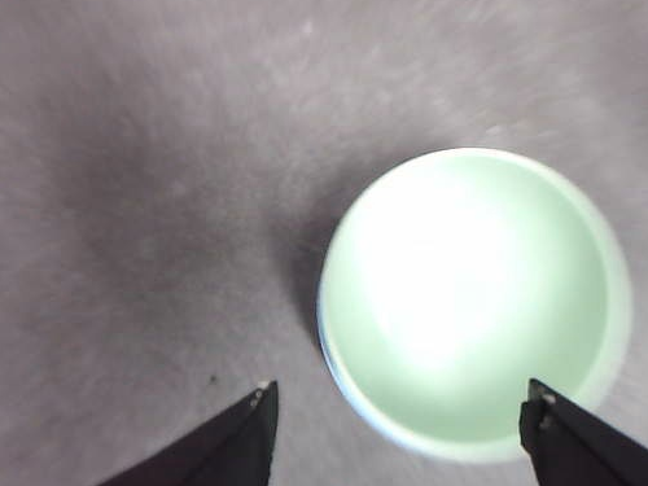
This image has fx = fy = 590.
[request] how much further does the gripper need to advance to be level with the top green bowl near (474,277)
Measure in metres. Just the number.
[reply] 0.218
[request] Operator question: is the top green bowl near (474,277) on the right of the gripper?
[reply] yes
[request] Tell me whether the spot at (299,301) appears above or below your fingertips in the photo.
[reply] above
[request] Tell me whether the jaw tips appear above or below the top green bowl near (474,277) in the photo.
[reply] below
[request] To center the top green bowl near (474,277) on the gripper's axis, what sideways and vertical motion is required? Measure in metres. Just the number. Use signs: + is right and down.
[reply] [0.044, 0.050]
